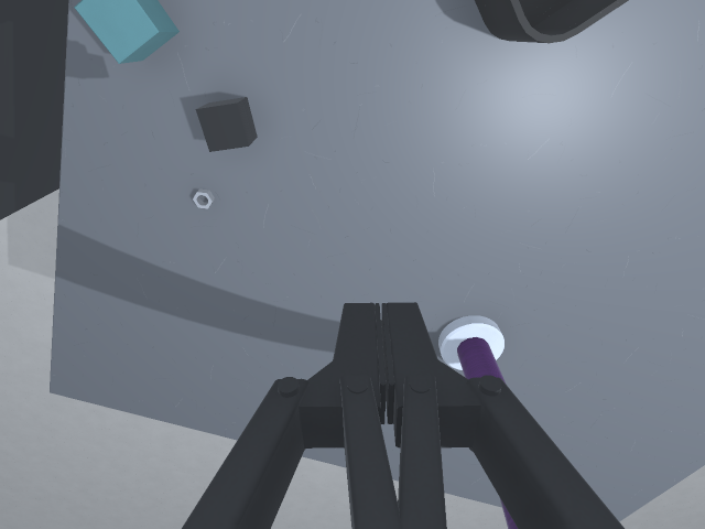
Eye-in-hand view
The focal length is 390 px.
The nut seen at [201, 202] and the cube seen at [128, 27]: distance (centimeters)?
Somewhere around 18 cm.
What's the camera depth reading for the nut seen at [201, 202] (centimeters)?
The depth is 45 cm.
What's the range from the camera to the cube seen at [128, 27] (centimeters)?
33 cm, roughly.
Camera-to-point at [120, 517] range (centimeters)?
It's about 204 cm away.
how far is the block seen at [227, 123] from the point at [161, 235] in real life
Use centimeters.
Looks like 19 cm.
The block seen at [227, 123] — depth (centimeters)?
The camera is 37 cm from the block seen at [227, 123].
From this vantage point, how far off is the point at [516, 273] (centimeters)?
51 cm from the camera.
